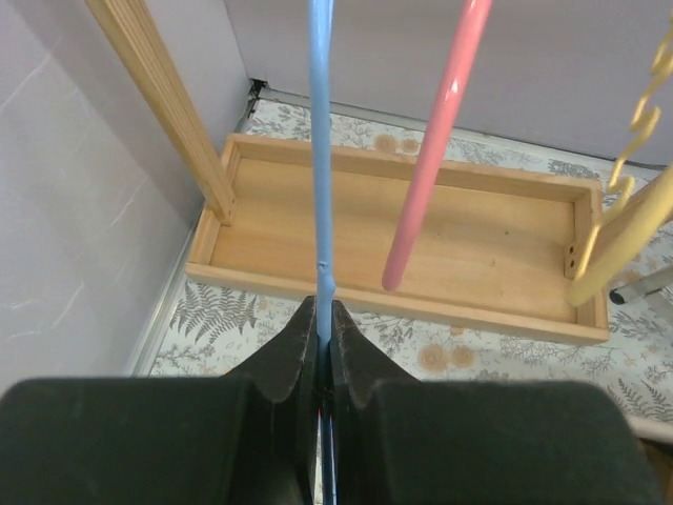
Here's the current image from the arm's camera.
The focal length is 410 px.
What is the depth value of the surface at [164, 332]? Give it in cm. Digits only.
60
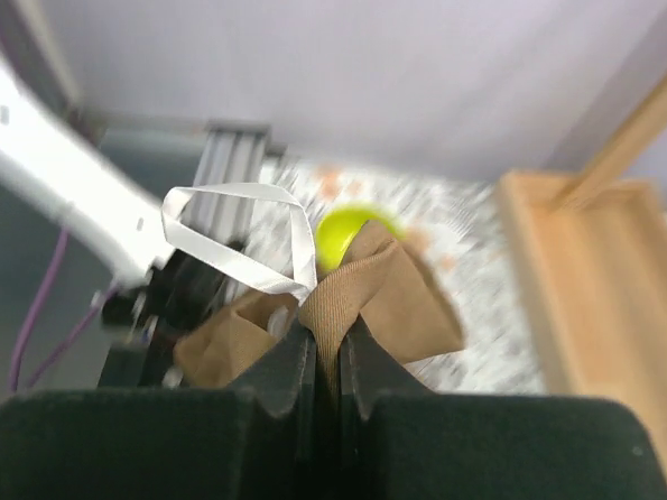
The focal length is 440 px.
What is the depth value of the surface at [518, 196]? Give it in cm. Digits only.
62
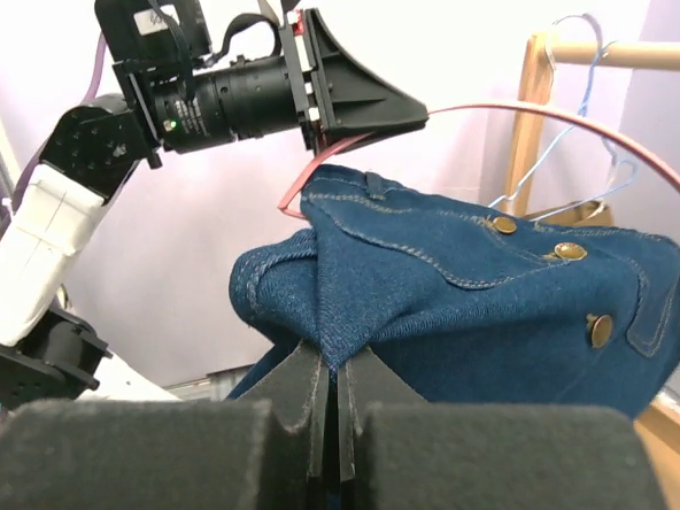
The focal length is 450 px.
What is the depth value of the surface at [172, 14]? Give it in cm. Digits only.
32
